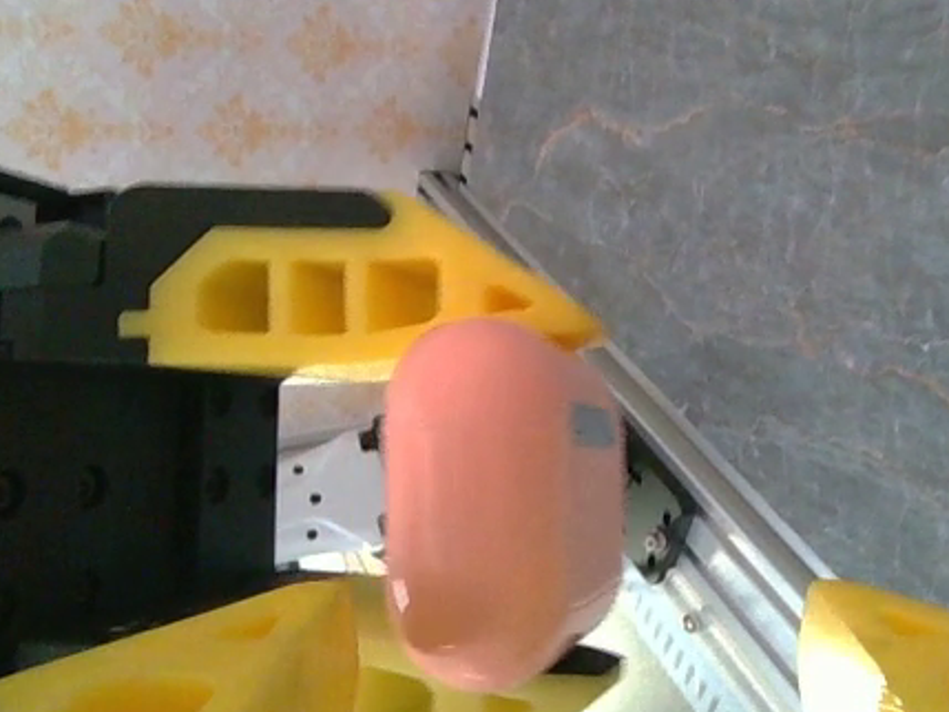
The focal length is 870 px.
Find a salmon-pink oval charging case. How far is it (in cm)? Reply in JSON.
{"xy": [501, 441], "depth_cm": 9.5}
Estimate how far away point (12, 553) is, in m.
0.12
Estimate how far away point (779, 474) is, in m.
0.43
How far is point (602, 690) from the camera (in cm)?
11.6
